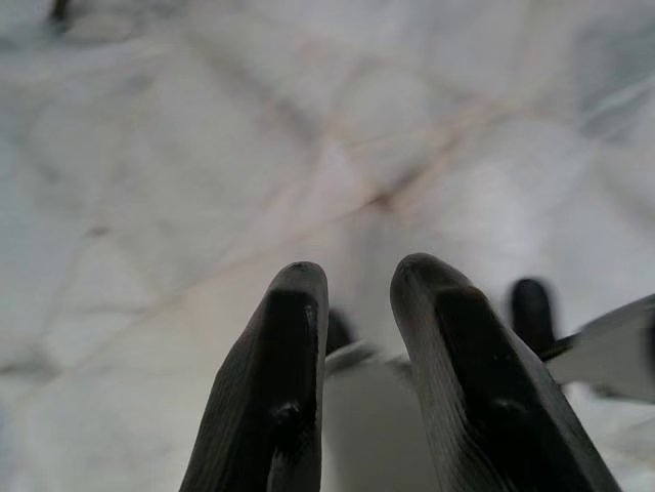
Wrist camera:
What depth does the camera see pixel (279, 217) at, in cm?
roughly 66.9 centimeters
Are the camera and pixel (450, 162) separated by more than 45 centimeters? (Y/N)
Y
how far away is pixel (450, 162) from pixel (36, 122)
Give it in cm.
roughly 75.4 centimeters
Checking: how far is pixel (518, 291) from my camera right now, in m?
roughly 0.632 meters
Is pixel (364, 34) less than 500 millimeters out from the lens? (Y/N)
N
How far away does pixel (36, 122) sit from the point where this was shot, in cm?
roughly 76.7 centimeters
